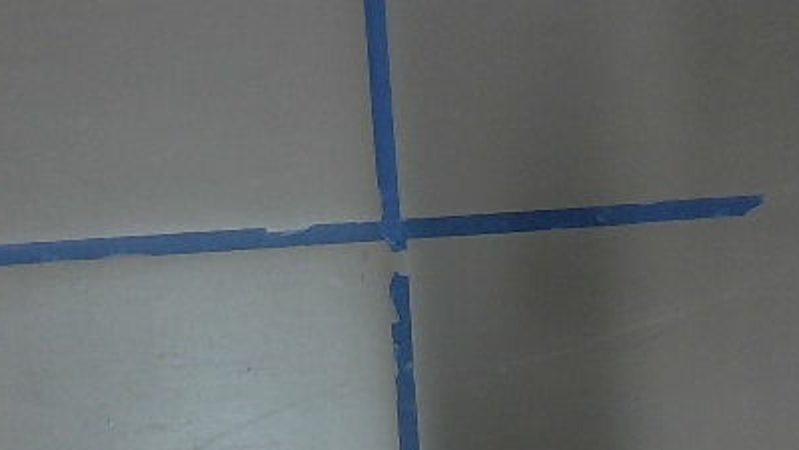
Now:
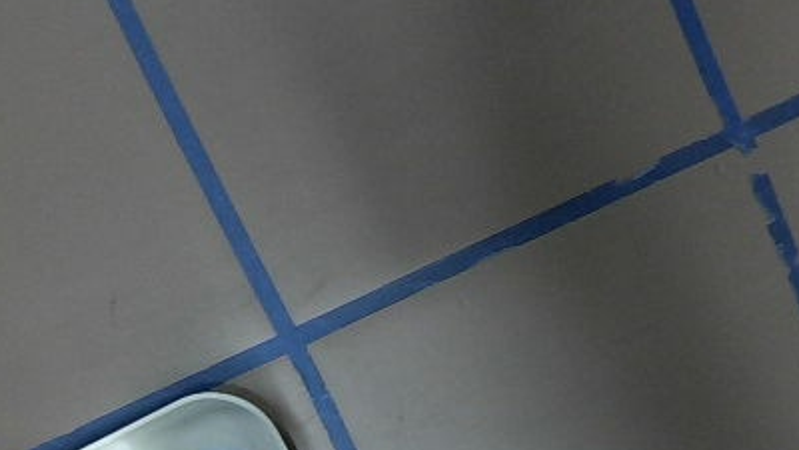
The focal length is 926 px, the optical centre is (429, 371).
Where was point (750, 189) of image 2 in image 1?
[387, 284]
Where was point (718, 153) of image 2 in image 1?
[368, 240]
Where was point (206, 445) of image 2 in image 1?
out of view
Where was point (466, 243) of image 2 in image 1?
[105, 233]
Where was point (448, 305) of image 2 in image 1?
[69, 284]
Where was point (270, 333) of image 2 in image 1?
out of view
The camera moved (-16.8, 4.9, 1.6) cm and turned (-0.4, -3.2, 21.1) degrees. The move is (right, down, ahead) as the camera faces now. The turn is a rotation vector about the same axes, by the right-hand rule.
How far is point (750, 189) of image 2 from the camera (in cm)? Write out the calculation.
Match in image 1: (387, 284)
Lens distortion: small
Corrected for the turn = (387, 284) rotated by (0.4, 3.2, -21.1) degrees = (408, 289)
Shift in x = 408 - 750 = -342 px
Pixels from centre = 408 - 429 = -21 px
Depth = (focal length * move right - pixels from centre * move ahead) / shift = (926 * (-16.8) - (-21) * 1.6) / (-342) = (-15556.8 - (-33.6)) / (-342) = -15523.2 / (-342) = 45.4 cm
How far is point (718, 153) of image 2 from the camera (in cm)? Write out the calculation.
Match in image 1: (368, 240)
Lens distortion: small
Corrected for the turn = (368, 240) rotated by (0.4, 3.2, -21.1) degrees = (375, 255)
Shift in x = 375 - 718 = -343 px
Pixels from centre = 375 - 429 = -54 px
Depth = (focal length * move right - pixels from centre * move ahead) / shift = (926 * (-16.8) - (-54) * 1.6) / (-343) = (-15556.8 - (-86.4)) / (-343) = -15470.4 / (-343) = 45.1 cm
